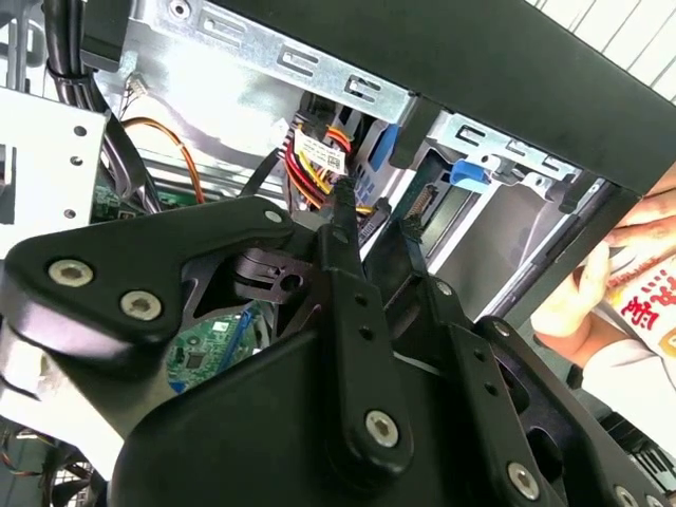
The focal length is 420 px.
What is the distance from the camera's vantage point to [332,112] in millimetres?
261

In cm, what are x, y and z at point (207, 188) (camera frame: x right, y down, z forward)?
(-9.8, -4.8, 31.9)

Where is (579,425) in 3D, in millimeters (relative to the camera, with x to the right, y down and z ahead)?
(54, 39, 92)

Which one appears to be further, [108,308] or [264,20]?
[264,20]

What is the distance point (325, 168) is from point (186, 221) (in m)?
0.093

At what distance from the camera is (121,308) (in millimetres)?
66

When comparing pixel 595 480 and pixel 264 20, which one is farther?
pixel 264 20

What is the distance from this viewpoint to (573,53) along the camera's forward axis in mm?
136

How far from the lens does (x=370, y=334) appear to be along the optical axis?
0.274 feet

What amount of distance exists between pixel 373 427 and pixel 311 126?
0.140 metres

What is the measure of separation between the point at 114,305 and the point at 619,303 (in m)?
0.716

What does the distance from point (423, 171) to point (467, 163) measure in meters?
0.020

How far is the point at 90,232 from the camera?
2.98 inches

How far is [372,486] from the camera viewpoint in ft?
0.201

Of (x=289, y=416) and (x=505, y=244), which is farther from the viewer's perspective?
(x=505, y=244)

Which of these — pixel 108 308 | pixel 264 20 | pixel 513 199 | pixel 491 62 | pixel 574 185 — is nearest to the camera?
pixel 108 308

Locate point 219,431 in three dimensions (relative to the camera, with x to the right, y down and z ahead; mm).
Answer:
(-17, 26, 61)

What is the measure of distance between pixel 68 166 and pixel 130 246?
72mm

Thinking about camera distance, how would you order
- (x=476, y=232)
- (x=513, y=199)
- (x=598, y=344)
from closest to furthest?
(x=513, y=199), (x=476, y=232), (x=598, y=344)

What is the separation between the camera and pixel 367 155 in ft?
0.713

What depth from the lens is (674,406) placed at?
1.840 ft

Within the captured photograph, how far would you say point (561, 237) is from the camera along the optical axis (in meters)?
0.203

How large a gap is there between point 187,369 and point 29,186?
1.082 feet
